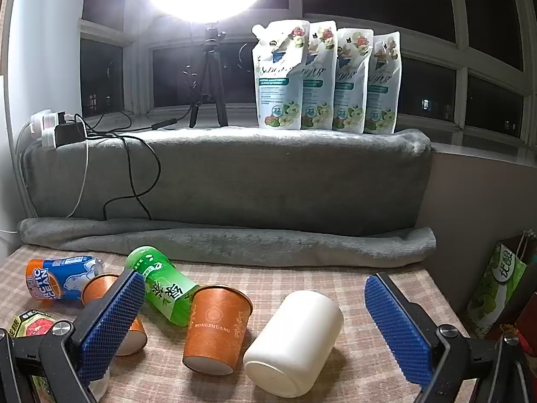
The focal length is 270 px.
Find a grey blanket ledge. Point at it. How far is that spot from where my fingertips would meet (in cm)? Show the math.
Where the fingertips would meet: pixel (255, 271), depth ≈ 12.9 cm
Grey blanket ledge: pixel (181, 241), depth ≈ 41.3 cm
Forward = object depth − fingertip depth = 41.3 − 12.9 = 28.4 cm
Right of the fingertips ≈ -11.7 cm
Down from the fingertips ≈ 3.3 cm
Total distance = √(forward² + right² + down²) = √(28.4² + (-11.7)² + 3.3²) = 30.9 cm
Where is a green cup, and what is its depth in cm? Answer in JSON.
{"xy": [169, 289], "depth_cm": 28.4}
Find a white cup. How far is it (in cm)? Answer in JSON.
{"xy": [286, 358], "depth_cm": 18.9}
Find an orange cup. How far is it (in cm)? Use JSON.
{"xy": [221, 311], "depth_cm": 24.9}
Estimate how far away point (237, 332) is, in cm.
24.1
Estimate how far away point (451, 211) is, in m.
0.41
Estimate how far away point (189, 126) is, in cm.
50.2
